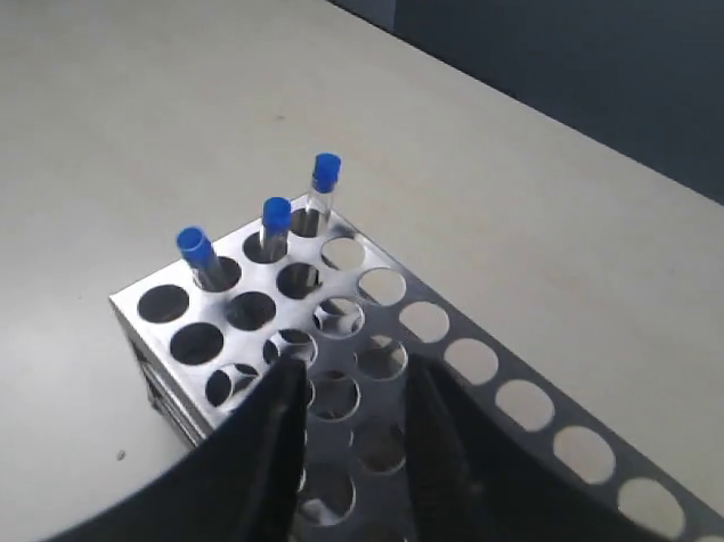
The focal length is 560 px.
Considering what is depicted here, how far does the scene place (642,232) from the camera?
0.419 metres

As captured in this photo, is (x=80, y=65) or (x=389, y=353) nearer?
(x=389, y=353)

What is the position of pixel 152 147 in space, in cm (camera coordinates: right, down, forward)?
(-17.1, -10.1, 45.6)

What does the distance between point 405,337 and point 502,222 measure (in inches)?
8.30

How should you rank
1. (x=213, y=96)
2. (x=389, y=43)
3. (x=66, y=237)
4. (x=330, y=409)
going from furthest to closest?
(x=389, y=43) > (x=213, y=96) > (x=66, y=237) > (x=330, y=409)

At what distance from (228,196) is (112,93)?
183 millimetres

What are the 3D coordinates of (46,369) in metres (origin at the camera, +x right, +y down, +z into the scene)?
(-0.174, 0.054, 0.316)

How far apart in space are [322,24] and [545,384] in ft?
1.731

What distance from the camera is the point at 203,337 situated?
23.6cm

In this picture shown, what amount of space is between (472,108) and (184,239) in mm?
378

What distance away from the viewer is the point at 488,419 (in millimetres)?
93

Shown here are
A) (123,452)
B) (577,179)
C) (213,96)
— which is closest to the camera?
(123,452)

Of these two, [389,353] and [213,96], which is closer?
[389,353]

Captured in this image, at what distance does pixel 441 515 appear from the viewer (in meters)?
0.087

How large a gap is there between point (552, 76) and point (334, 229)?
26.70 inches

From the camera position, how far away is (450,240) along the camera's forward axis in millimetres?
403

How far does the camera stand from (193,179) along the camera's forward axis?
0.432 meters

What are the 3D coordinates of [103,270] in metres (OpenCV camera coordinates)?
(-0.167, -0.001, 0.366)

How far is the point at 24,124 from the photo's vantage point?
0.468 metres

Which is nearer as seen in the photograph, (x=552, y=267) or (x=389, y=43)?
(x=552, y=267)

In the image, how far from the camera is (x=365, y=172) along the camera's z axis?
1.476ft

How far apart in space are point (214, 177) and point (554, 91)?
1.969ft

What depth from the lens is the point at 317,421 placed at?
0.690ft
